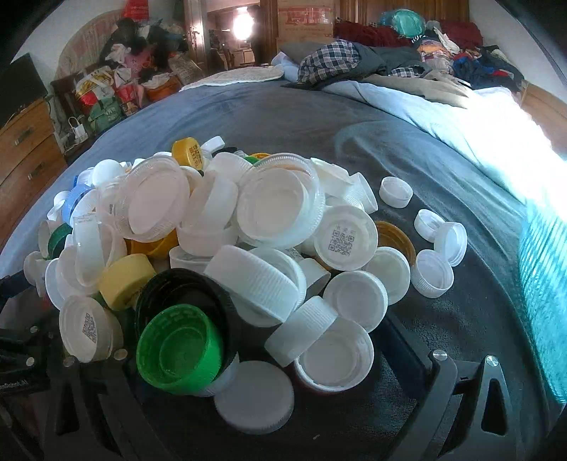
So how far is the surface at [379, 97] from the surface at [235, 274] in cm? Answer: It's about 59.1 cm.
From the surface at [415, 330], how far is the surface at [424, 242] in cm? Answer: The distance is about 7.6 cm.
Say how much deeper the surface at [379, 97] sits than the surface at [110, 273]. (Unit: cm) Answer: The surface at [379, 97] sits 33.8 cm further back.
